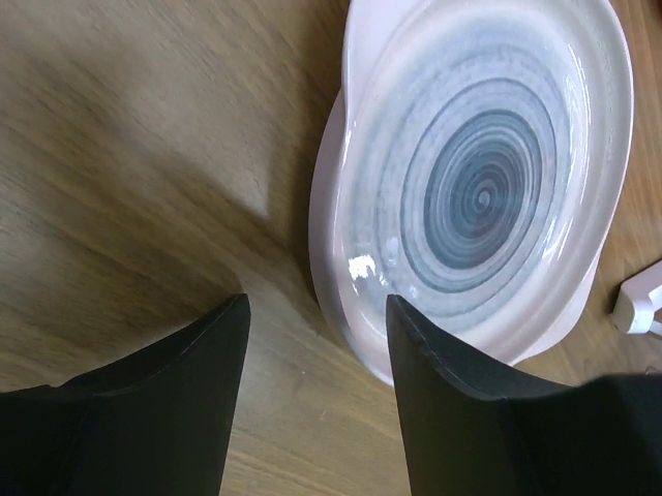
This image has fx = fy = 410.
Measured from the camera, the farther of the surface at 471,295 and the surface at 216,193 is the surface at 471,295.
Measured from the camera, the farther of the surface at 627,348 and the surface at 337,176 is the surface at 627,348.
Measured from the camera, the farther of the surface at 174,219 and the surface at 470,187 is the surface at 470,187.
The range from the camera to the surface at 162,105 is 4.7 inches.
